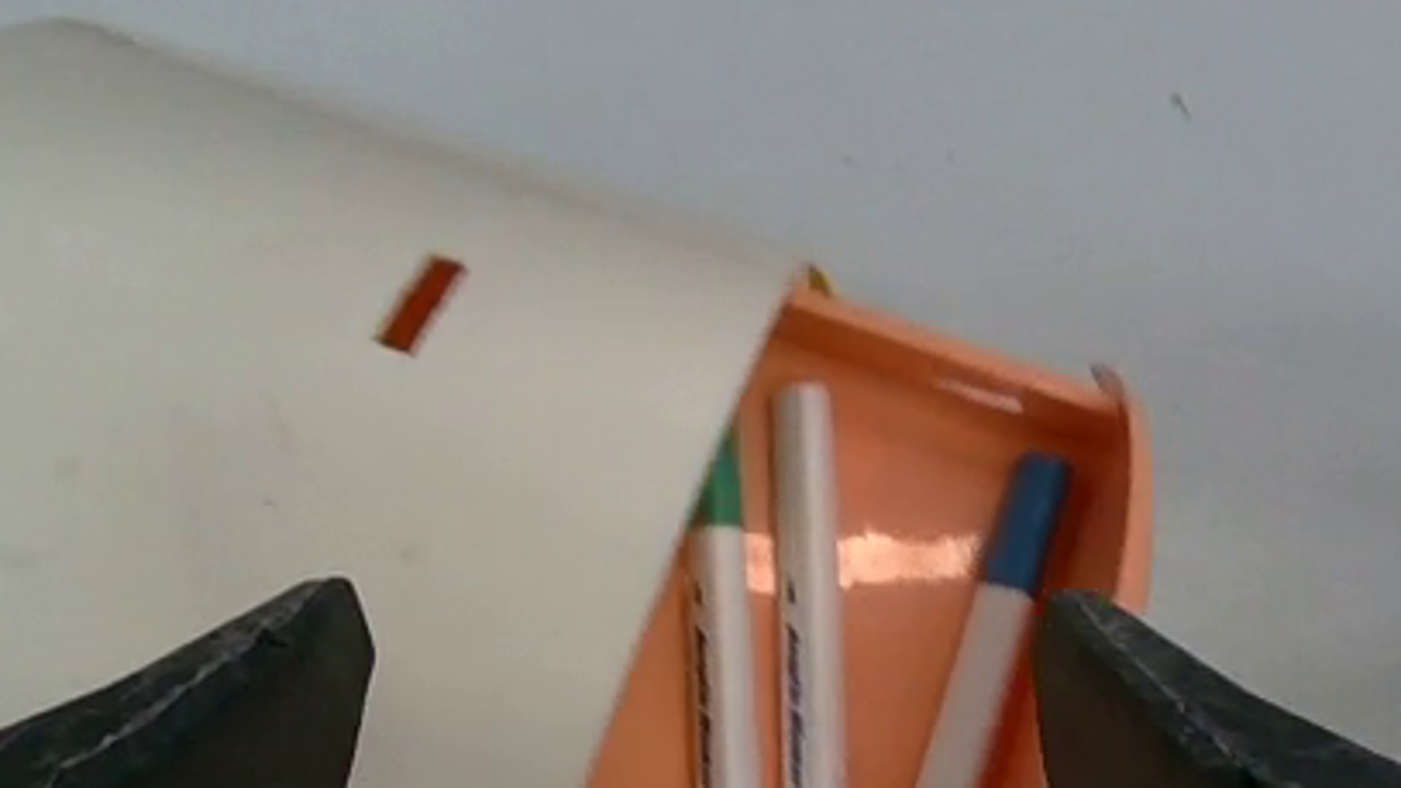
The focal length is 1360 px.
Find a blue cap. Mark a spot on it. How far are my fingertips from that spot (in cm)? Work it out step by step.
Where the fingertips would meet: at (693, 615), depth ≈ 14.9 cm
Blue cap: at (1037, 486), depth ≈ 28.2 cm
Ahead = object depth − fingertip depth = 28.2 − 14.9 = 13.3 cm
Right of the fingertips ≈ 6.7 cm
Down from the fingertips ≈ -1.2 cm
Straight-line distance = √(ahead² + right² + down²) = √(13.3² + 6.7² + (-1.2)²) = 14.9 cm
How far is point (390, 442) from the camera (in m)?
0.216
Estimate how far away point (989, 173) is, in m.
0.492
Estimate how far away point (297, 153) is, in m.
0.252
